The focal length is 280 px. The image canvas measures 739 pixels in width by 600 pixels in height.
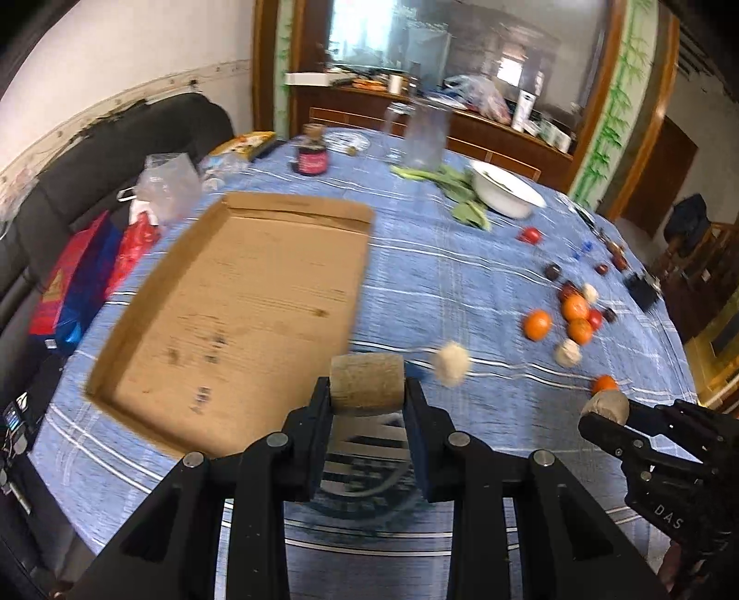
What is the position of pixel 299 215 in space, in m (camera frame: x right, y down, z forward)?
(-0.086, -0.120, 0.338)

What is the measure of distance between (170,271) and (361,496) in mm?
281

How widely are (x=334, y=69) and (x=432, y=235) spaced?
1140mm

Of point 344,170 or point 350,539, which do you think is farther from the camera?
point 344,170

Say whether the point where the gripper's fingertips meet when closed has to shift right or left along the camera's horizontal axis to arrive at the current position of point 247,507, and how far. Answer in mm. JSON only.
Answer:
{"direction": "left", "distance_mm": 28}

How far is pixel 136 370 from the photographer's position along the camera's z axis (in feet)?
0.62

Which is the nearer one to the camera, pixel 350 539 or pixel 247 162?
pixel 350 539

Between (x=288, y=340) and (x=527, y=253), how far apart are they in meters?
0.35

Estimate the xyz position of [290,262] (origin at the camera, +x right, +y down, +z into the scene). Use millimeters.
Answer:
(-84, -51, 296)

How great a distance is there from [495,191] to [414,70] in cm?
87.2

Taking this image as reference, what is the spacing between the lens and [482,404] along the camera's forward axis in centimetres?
21.7

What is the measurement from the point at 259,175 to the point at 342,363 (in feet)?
1.41

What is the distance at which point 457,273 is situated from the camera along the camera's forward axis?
319mm

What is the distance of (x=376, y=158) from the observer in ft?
1.71

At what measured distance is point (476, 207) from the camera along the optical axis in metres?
0.43

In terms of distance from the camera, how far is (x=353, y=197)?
40.3 centimetres

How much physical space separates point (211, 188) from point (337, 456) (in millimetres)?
948

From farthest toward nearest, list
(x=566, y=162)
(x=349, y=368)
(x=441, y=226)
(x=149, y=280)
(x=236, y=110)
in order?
(x=236, y=110) > (x=566, y=162) > (x=441, y=226) > (x=149, y=280) > (x=349, y=368)

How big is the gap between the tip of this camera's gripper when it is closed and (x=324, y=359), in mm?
104

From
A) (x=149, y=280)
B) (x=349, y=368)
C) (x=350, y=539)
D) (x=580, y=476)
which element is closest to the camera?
(x=349, y=368)

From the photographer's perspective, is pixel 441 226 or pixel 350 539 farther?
pixel 441 226

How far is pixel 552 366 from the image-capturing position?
25.0 cm

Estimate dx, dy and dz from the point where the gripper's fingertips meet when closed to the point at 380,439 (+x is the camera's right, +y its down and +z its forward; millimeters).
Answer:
(9, 60, 62)

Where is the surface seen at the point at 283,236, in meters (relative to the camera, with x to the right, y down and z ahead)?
(-0.102, -0.089, 0.325)

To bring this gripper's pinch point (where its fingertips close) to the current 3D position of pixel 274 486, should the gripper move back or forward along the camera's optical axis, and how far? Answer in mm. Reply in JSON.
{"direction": "back", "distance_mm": 70}

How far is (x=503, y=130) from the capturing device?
0.77 metres

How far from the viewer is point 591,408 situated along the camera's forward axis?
13.1cm
